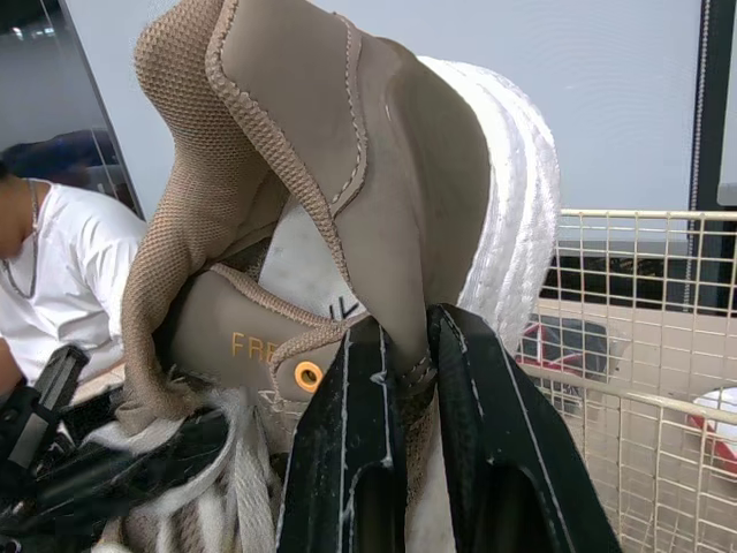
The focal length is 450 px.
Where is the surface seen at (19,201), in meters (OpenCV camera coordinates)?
(-0.674, -0.149, 0.861)

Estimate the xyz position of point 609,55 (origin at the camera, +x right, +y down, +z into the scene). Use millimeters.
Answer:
(327, -300, 600)

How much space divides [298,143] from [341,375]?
4.1 centimetres

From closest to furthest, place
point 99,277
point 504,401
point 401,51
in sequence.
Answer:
point 504,401 → point 401,51 → point 99,277

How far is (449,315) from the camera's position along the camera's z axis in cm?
8.8

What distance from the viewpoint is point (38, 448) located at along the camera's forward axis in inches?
5.99

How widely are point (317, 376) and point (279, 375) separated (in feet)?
0.037

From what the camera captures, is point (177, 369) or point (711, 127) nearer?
point (177, 369)

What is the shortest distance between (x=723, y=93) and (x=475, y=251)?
0.672m

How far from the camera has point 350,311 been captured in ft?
0.408

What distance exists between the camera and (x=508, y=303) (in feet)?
0.382

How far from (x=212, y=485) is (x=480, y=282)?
0.096 m

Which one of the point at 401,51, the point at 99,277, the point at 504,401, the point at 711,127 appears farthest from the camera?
the point at 99,277

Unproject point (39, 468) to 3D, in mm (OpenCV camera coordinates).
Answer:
(-110, 64, 149)

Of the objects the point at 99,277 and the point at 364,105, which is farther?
the point at 99,277

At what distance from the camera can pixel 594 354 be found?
1.409 ft

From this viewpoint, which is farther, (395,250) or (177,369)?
(177,369)

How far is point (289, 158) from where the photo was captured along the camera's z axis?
0.266ft

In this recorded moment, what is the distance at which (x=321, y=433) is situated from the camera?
6.4 centimetres

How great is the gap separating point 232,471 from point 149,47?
0.349ft

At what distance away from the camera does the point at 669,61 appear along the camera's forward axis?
0.579 meters

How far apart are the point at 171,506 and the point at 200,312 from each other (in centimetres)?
6.2

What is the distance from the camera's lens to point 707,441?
1.095 ft
